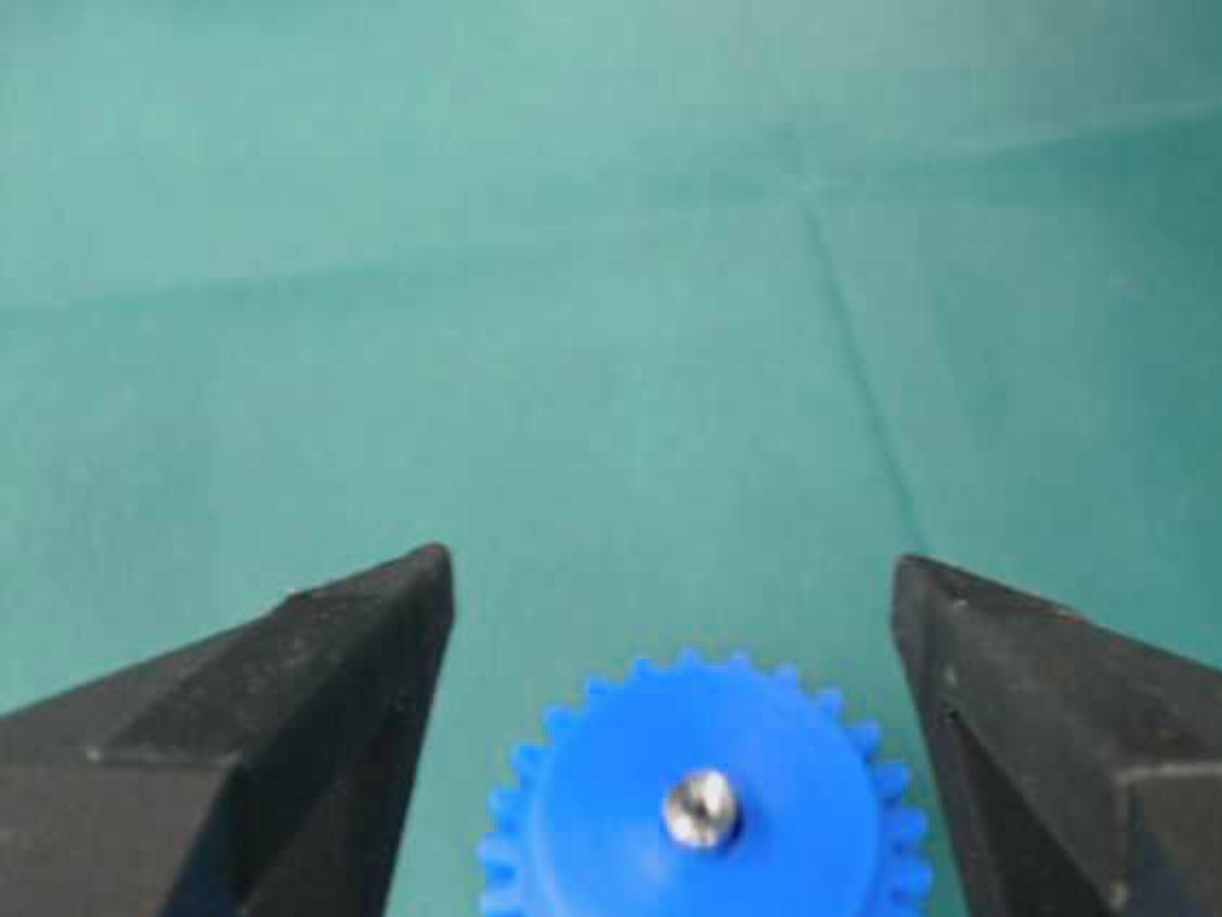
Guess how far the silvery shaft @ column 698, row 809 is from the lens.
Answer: Maybe 230 millimetres.
